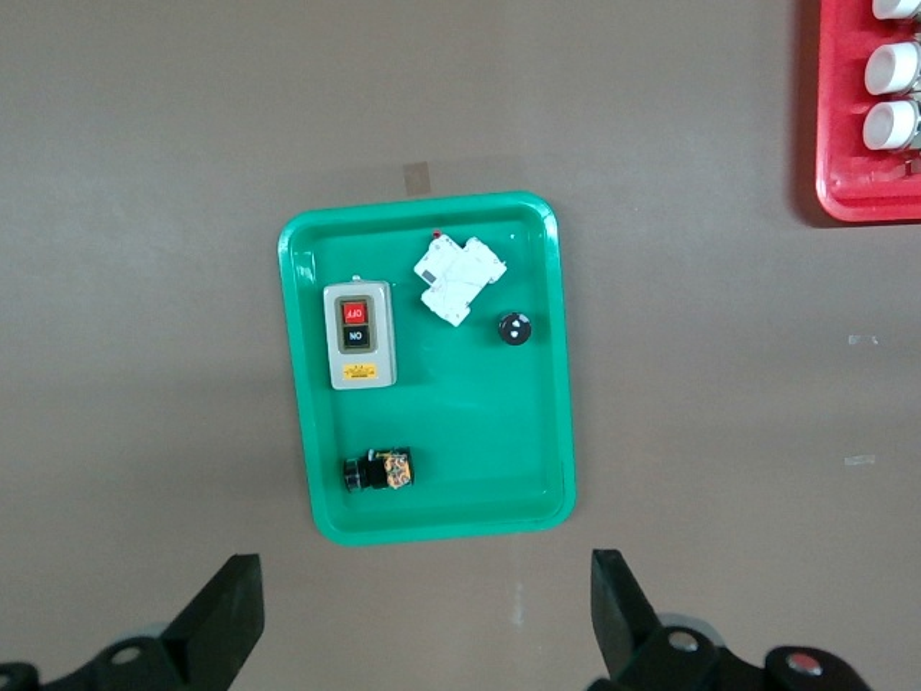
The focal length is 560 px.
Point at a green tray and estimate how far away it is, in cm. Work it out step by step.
Position in the image: (478, 403)
Endpoints: (414, 202), (446, 537)
Size in pixels = sqrt((446 - 414)**2 + (537 - 202)**2) = 337 px
Actual size ~ 33.1 cm
Depth = focal length * actual size / size in pixels = 560 * 33.1 / 337 = 55.0 cm
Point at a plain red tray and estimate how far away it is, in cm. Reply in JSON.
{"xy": [865, 186], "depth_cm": 54.3}
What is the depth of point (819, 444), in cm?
57.7
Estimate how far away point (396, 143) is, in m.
0.536
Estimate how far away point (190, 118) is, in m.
0.533
